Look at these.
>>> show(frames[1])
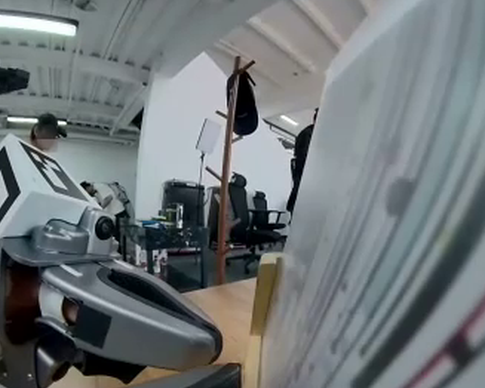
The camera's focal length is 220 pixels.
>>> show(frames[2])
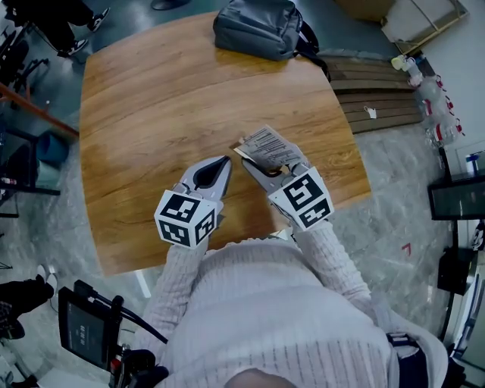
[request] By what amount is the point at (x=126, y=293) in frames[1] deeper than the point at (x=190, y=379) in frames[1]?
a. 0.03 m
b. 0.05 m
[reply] b. 0.05 m
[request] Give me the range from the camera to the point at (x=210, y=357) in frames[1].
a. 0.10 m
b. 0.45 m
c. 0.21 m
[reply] a. 0.10 m
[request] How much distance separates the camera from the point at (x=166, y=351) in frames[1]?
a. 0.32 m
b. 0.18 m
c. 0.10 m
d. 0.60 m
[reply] c. 0.10 m
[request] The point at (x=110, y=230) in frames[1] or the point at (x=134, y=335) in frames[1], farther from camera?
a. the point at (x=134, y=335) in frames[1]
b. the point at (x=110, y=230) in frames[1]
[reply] b. the point at (x=110, y=230) in frames[1]
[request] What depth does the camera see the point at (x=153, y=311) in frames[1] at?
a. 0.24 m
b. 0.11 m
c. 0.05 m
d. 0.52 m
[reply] b. 0.11 m
